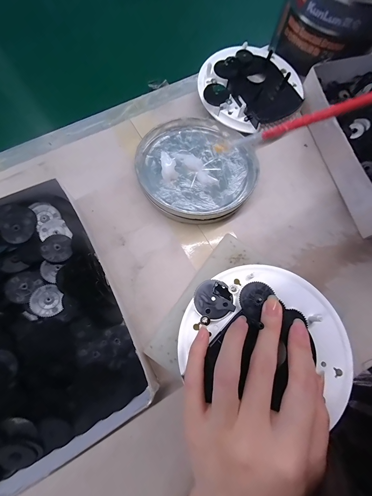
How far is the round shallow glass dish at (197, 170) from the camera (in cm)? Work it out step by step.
Opposite edges: (135, 170), (259, 170)
True span ≈ 13.7 cm
Span in the image = 259 − 135 = 124 px
Focal length ≈ 220 px
Distance = focal length × true span ÷ span in the image = 220 × 13.7 ÷ 124 = 24.3 cm
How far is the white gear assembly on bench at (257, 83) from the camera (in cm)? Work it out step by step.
Opposite edges: (197, 88), (303, 88)
True span ≈ 12.5 cm
Span in the image = 303 − 197 = 106 px
Distance = focal length × true span ÷ span in the image = 220 × 12.5 ÷ 106 = 25.9 cm
